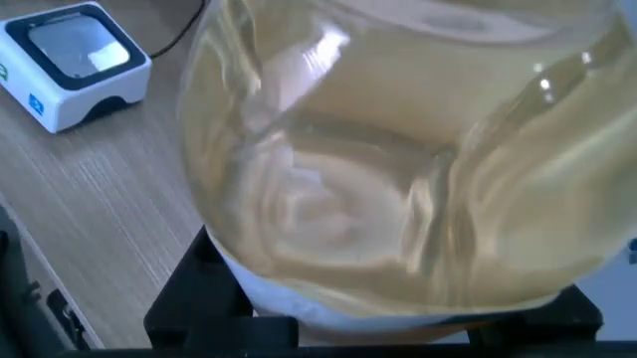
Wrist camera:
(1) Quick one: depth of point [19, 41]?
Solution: Point [19, 41] sits about 29.8 centimeters away.
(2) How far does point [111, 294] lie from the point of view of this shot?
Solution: Its depth is about 29.9 centimeters.
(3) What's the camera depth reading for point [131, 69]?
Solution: 34.4 centimeters, roughly.
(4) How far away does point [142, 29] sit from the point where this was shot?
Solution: 46.7 centimeters from the camera.
